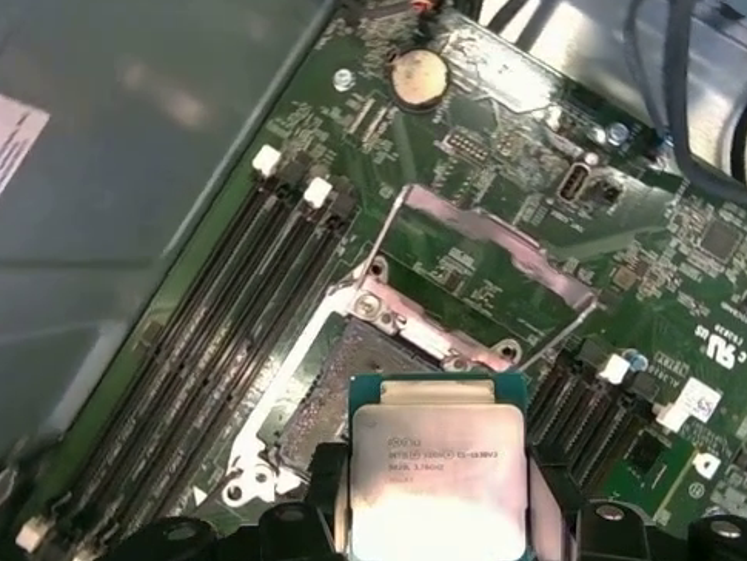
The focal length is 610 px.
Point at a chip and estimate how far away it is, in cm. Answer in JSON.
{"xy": [723, 239], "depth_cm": 21.8}
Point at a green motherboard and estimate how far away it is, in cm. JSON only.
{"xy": [715, 302], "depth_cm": 21.7}
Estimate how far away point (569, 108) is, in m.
0.222
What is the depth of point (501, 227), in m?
0.219
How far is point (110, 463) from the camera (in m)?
0.216
